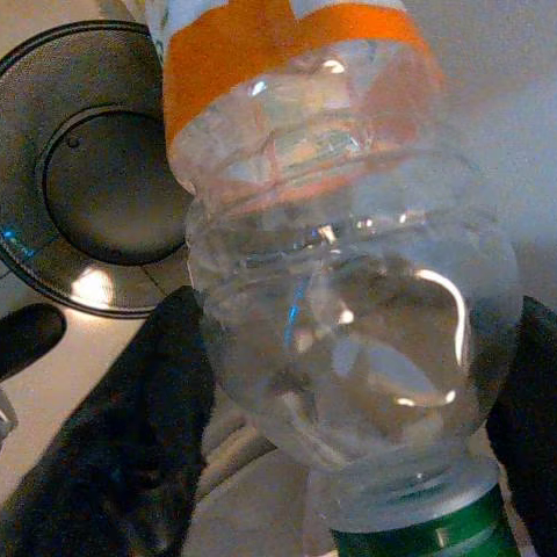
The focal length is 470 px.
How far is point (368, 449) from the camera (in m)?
0.074
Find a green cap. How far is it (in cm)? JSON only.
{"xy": [476, 530], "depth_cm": 6.9}
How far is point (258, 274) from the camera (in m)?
0.075
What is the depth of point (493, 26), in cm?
19.6
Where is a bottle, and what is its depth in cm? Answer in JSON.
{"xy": [354, 275], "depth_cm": 7.2}
